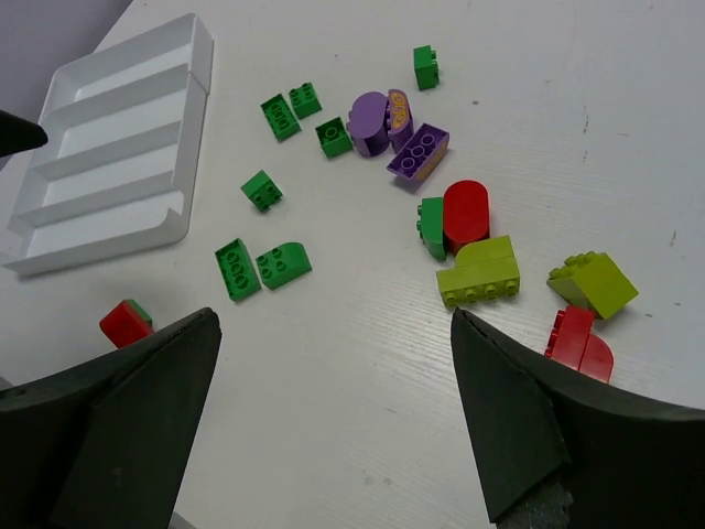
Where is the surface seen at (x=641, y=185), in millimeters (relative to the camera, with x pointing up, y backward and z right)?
(73, -366, 248)

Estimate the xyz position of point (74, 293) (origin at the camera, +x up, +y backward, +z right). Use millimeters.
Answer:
(-28, -526, -343)

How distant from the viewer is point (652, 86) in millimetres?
401

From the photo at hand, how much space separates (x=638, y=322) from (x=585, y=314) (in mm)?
52

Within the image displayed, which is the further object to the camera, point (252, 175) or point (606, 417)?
point (252, 175)

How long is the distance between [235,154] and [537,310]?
39.4 centimetres

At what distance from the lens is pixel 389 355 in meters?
0.373

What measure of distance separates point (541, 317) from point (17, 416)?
350 mm

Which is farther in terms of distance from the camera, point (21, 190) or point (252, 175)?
point (21, 190)

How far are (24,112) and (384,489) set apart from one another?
844 millimetres

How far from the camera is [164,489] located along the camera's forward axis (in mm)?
108

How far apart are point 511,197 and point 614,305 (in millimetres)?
137

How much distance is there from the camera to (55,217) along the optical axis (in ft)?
1.921

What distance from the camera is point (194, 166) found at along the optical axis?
21.40 inches

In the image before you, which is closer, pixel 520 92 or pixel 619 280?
pixel 619 280

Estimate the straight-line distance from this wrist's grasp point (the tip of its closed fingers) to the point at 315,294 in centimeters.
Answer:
27.3

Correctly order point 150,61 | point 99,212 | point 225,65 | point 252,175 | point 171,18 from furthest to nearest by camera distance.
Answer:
point 171,18, point 150,61, point 225,65, point 99,212, point 252,175

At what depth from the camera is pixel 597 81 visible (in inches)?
16.61

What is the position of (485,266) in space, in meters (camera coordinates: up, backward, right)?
(0.004, -0.347, 0.106)

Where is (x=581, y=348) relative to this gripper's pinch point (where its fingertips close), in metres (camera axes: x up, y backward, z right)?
(-0.038, -0.150, 0.166)

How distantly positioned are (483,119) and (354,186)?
0.150 metres

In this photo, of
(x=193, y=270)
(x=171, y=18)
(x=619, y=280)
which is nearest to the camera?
(x=619, y=280)

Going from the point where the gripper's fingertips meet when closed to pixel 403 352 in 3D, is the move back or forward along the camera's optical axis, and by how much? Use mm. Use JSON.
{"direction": "forward", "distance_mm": 221}

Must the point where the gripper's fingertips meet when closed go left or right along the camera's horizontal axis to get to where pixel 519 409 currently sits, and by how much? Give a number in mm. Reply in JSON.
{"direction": "right", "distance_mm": 41}

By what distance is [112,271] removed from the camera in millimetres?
521

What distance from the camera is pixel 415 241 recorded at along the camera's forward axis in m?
0.411

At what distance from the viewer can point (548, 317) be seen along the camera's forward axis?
34.6 centimetres
